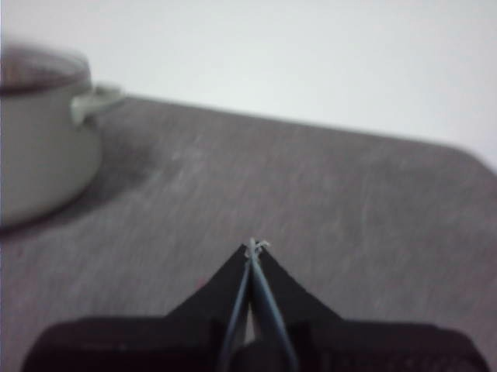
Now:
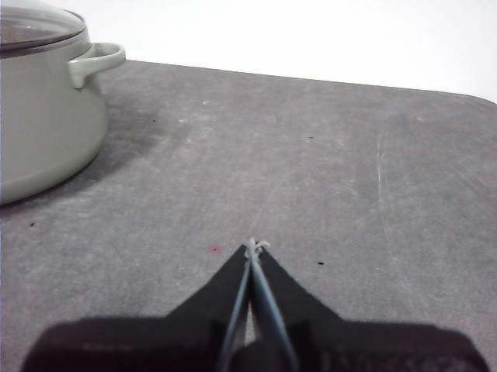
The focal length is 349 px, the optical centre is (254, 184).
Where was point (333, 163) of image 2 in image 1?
[320, 204]
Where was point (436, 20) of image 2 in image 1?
[418, 74]
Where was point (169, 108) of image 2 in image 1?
[163, 144]
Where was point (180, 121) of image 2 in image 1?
[173, 156]
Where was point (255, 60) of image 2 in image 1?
[248, 101]
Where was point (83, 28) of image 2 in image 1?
[87, 66]
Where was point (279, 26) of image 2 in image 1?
[272, 72]
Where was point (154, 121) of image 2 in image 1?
[148, 155]
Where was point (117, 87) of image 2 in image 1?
[113, 120]
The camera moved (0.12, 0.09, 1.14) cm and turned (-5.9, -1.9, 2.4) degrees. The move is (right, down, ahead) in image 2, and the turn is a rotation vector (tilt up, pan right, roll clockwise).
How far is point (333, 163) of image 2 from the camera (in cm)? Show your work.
In image 1: (320, 204)
Lens distortion: small
Without the rotation = (320, 204) rotated by (5.9, 1.9, -2.4) degrees = (332, 165)
Disparity in y = 165 − 163 = 2 px, too small to triangulate
Depth ≈ 43.5 cm
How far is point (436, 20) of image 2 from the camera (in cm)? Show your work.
In image 1: (418, 74)
Lens distortion: small
Without the rotation = (418, 74) rotated by (5.9, 1.9, -2.4) degrees = (434, 23)
Disparity in y = 23 − 20 = 3 px, too small to triangulate
Depth ≈ 63.9 cm
